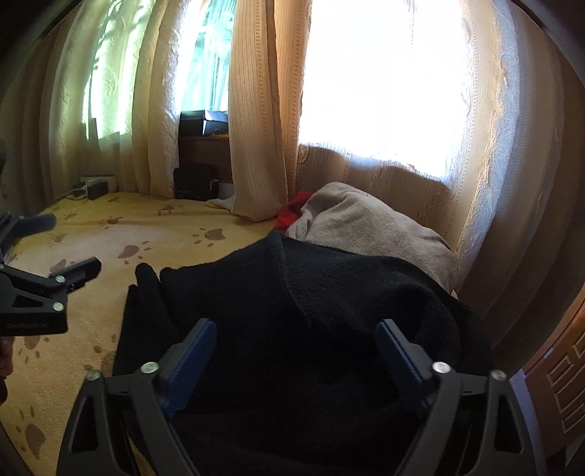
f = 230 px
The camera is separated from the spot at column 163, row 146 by 39.9 centimetres.
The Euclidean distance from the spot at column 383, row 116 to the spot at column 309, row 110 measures 14.2 centimetres.
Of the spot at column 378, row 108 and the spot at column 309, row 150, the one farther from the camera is the spot at column 309, row 150.
